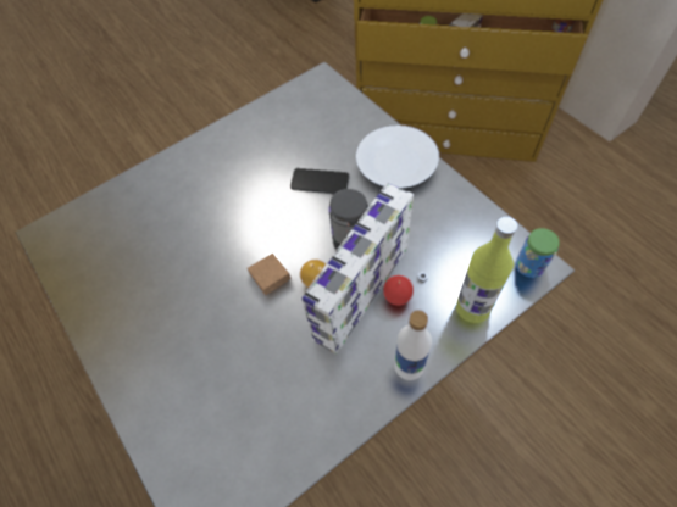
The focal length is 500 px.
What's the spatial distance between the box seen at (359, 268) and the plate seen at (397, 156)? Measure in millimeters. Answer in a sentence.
The direct distance between the box seen at (359, 268) and the plate seen at (397, 156) works out to 491 mm.
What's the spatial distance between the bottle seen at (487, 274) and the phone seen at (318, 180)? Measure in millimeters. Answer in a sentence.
The direct distance between the bottle seen at (487, 274) and the phone seen at (318, 180) works out to 530 mm.
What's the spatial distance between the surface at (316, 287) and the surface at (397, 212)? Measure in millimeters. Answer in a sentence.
The direct distance between the surface at (316, 287) and the surface at (397, 212) works out to 214 mm.
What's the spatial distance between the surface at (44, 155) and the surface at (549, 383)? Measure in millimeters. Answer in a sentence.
The direct distance between the surface at (44, 155) and the surface at (549, 383) works out to 2445 mm.
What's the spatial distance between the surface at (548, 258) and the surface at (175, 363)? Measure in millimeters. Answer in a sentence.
The direct distance between the surface at (548, 258) and the surface at (175, 363) works out to 791 mm.
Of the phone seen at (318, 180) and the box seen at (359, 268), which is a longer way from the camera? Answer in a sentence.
Between the phone seen at (318, 180) and the box seen at (359, 268), the object deeper in the scene is the phone.
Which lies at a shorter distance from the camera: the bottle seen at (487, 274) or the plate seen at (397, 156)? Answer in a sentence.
Of the two, the bottle seen at (487, 274) and the plate seen at (397, 156), the one nearest the camera is the bottle.
